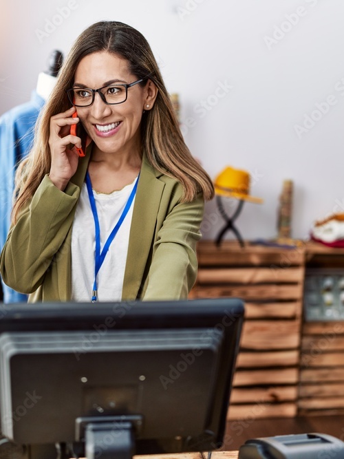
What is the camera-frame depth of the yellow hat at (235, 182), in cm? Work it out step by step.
Edge pixels: (214, 190), (262, 199)
Real span parallel to the image plane: about 27.1 cm
Span in the image = sqrt((262 - 214)^2 + (199 - 190)^2) = 49 px
Focal length: about 600 px
Distance = focal length * real span / span in the image = 600 * 27.1 / 49 = 331.8 cm
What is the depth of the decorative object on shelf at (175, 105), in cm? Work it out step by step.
Edge pixels: (174, 92), (178, 122)
Real span parallel to the image plane: about 16.5 cm
Span in the image = sqrt((178 - 174)^2 + (122 - 92)^2) = 30 px
Distance = focal length * real span / span in the image = 600 * 16.5 / 30 = 330.0 cm
